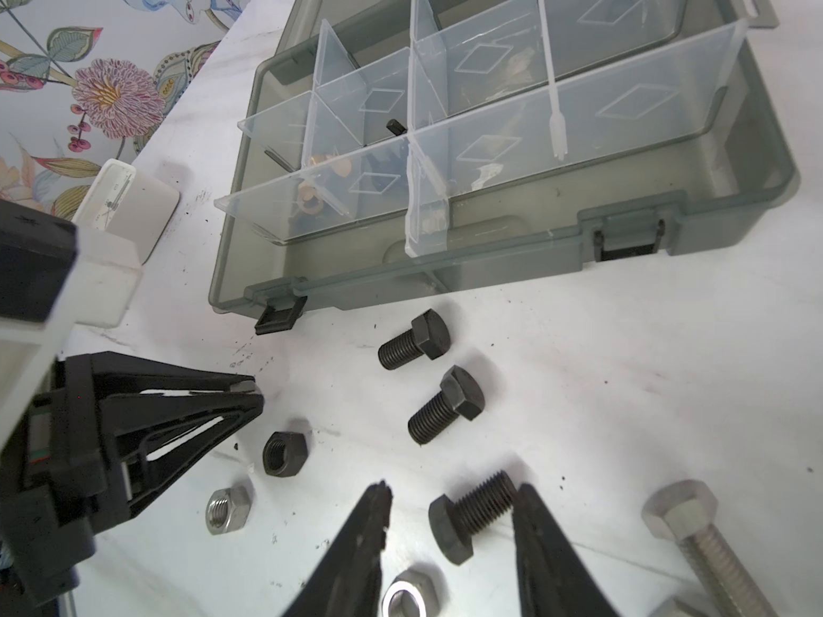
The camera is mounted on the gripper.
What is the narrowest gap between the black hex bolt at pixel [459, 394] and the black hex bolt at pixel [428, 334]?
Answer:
0.014m
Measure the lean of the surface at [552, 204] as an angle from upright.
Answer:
88 degrees
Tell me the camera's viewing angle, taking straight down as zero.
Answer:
33 degrees
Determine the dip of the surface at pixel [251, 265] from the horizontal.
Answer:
88 degrees
